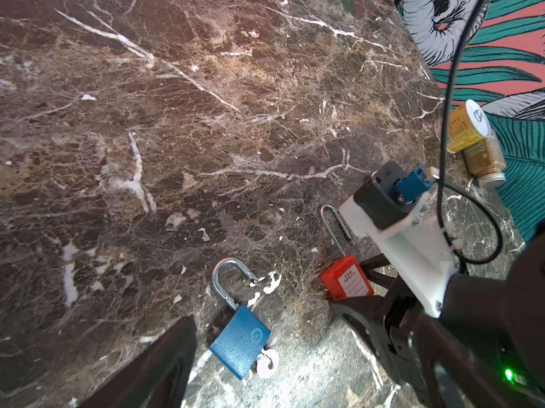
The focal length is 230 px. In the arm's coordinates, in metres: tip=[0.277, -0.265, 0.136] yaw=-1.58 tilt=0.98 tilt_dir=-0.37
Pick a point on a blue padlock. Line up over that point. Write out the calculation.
Blue padlock: at (239, 339)
Going straight down, the gripper lands at: (235, 319)
Offset right in the image ≈ 0.004 m
Offset up in the image ≈ -0.013 m
Image right, in the arm's axes = (cos(yaw), sin(yaw)) = (cos(-1.58), sin(-1.58)) = (-0.009, -1.000)
Image up, in the arm's axes = (-sin(yaw), cos(yaw)) = (1.000, -0.009)
Move = offset right * image right + offset up * image up = 0.004 * (-0.009, -1.000) + (-0.013) * (1.000, -0.009) = (-0.013, -0.004) m
Goal = tip + move = (0.277, -0.265) + (-0.013, -0.004) = (0.264, -0.269) m
Distance to move = sqrt((-0.013)^2 + (-0.004)^2) = 0.014 m
Lined up already (within 0.02 m)? 0.014 < 0.02, so yes
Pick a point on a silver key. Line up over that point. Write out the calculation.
Silver key: at (266, 364)
Going straight down, the gripper lands at: (235, 319)
Offset right in the image ≈ 0.030 m
Offset up in the image ≈ -0.033 m
Image right, in the arm's axes = (cos(yaw), sin(yaw)) = (cos(-1.58), sin(-1.58)) = (-0.009, -1.000)
Image up, in the arm's axes = (-sin(yaw), cos(yaw)) = (1.000, -0.009)
Move = offset right * image right + offset up * image up = 0.030 * (-0.009, -1.000) + (-0.033) * (1.000, -0.009) = (-0.033, -0.030) m
Goal = tip + move = (0.277, -0.265) + (-0.033, -0.030) = (0.244, -0.295) m
Distance to move = sqrt((-0.033)^2 + (-0.030)^2) = 0.045 m
Lined up already (within 0.02 m)? 0.045 >= 0.02, so no
